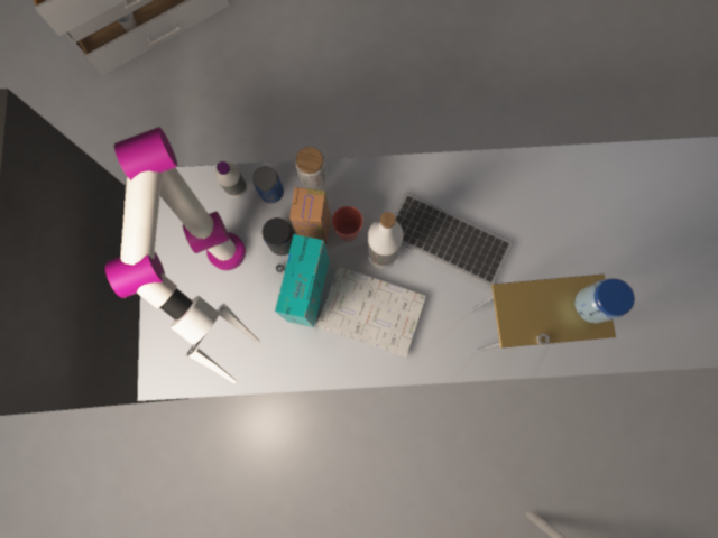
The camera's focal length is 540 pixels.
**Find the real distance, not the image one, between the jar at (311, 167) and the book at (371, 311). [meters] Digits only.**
0.37

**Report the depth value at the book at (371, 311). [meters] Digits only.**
1.31

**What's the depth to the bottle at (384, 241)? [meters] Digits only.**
1.15

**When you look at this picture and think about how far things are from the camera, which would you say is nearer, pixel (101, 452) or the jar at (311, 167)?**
jar at (311, 167)

